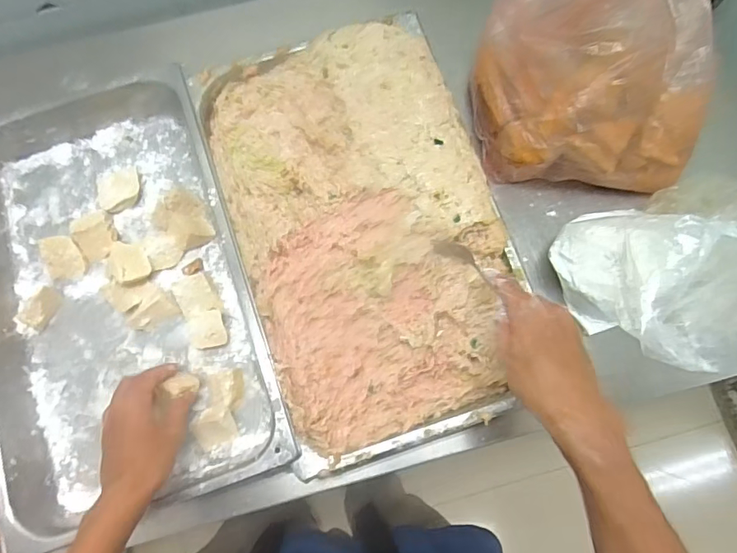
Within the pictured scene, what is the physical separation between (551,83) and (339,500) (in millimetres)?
1138

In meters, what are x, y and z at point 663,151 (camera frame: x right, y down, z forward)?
(0.363, -0.154, 0.604)

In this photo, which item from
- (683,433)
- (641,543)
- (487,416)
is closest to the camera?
(641,543)

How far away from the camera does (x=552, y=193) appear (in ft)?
2.292

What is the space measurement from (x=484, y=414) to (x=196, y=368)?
0.356 m

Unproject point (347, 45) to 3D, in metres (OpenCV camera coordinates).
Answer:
(-0.027, -0.301, 0.639)

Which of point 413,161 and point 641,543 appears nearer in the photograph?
point 641,543

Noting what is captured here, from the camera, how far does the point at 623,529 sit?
352 millimetres

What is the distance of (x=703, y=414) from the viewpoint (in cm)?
154.8

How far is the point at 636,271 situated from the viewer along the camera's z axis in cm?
45.6

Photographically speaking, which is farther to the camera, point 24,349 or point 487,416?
point 24,349

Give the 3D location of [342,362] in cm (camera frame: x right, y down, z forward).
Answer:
(-3.0, 9.9, 55.8)

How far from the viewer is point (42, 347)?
0.614 m

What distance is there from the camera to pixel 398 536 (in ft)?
1.694

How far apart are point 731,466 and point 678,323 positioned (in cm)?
142.9

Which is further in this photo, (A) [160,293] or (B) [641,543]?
(A) [160,293]

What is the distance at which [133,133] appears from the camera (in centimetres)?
69.2

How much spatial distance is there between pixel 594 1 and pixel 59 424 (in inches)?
32.26

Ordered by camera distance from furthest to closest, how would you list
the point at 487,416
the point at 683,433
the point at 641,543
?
the point at 683,433 > the point at 487,416 > the point at 641,543

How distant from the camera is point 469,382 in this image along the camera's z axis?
0.569 metres

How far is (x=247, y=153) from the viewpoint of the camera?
61.1cm

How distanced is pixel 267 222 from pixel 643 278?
39.9cm

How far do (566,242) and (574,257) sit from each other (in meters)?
0.020
